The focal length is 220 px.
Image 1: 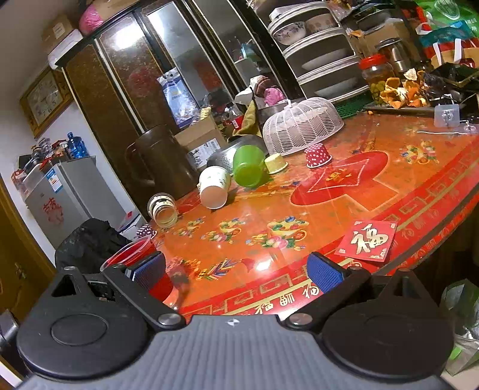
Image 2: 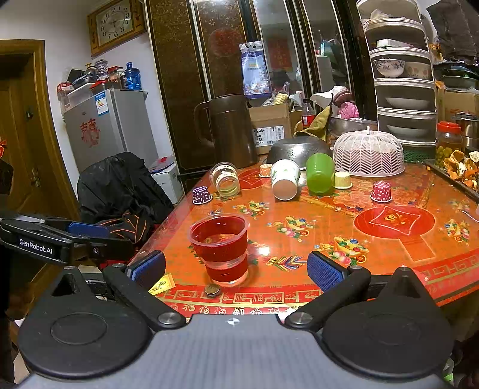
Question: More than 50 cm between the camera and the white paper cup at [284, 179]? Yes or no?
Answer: no

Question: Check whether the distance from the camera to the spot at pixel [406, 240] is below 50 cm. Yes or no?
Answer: yes

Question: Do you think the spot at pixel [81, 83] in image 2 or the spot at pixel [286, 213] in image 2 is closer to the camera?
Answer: Going with the spot at pixel [286, 213] in image 2.

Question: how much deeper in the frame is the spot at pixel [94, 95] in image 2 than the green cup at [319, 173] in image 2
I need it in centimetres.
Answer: 72.8 cm more distance.

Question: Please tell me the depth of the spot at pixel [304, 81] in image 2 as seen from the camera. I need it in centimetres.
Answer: Somewhere near 112.3 cm.

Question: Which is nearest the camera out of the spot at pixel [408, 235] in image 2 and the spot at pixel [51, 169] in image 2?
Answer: It looks like the spot at pixel [408, 235] in image 2 is nearer.

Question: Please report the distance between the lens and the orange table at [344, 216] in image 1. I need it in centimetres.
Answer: Approximately 20.9 cm.

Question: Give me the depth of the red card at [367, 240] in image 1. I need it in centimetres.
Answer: That's 16.5 cm.

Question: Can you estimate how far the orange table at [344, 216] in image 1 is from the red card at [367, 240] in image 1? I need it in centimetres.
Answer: 4.8 cm

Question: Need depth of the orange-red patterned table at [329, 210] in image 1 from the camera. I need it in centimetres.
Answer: That's 23.3 cm.

